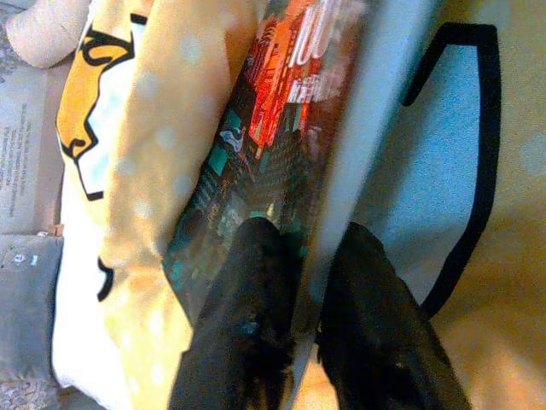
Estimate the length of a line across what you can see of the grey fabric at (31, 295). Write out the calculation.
True span: about 37.6 cm
Edge pixels: (31, 236), (31, 380)
Span in pixels = 380 - 236 = 144 px
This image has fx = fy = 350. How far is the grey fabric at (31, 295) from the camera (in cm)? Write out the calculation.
Depth = focal length * true span / span in pixels = 350 * 37.6 / 144 = 91.4 cm
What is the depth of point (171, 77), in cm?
16.1
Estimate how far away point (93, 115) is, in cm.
24.0
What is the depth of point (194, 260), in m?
0.18
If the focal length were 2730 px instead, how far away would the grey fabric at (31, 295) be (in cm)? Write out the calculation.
Depth = focal length * true span / span in pixels = 2730 * 37.6 / 144 = 712.8 cm
